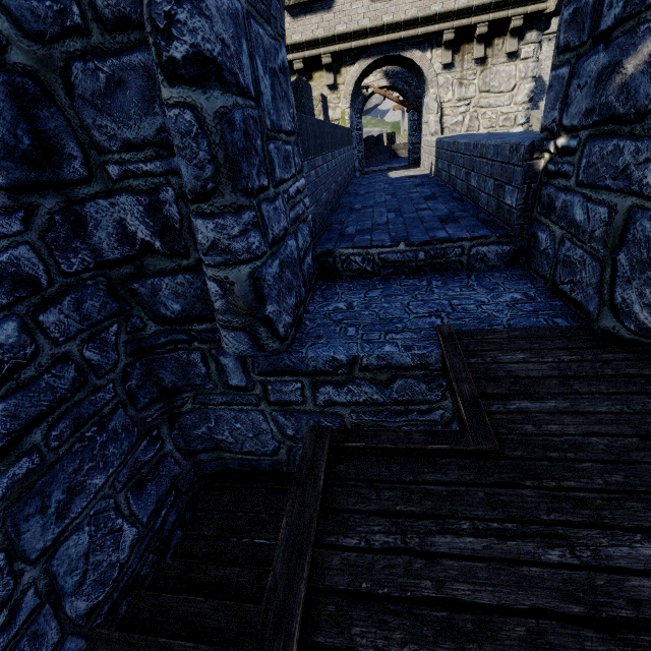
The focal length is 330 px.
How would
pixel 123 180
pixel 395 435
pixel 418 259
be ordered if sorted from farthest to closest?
pixel 418 259 → pixel 123 180 → pixel 395 435

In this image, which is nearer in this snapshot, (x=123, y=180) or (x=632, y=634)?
(x=632, y=634)

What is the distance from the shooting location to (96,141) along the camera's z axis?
2473mm

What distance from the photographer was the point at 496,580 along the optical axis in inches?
56.2

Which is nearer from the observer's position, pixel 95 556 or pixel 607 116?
pixel 607 116

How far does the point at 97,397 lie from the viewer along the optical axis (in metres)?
2.93

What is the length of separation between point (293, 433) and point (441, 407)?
169 cm

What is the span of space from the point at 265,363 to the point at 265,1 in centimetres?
334

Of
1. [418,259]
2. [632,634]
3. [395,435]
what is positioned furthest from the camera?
[418,259]

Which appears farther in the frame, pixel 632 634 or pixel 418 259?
pixel 418 259

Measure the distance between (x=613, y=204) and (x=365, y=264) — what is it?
2671mm

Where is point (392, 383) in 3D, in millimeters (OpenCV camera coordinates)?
(661, 580, 3229)

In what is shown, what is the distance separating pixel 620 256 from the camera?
254cm

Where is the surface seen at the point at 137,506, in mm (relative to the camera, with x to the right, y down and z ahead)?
(-1923, 1850, 3336)

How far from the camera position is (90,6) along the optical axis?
2066 mm

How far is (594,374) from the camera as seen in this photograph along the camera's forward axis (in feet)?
8.02

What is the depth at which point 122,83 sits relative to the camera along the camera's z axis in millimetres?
2256

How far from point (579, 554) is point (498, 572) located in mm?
378

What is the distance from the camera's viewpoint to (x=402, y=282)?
4.41 meters

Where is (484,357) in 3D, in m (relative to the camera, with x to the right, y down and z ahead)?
(1.36, 0.27, 2.78)

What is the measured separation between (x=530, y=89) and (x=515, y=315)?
12.3 metres

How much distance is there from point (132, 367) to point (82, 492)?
3.68 feet

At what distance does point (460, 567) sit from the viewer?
4.88 ft
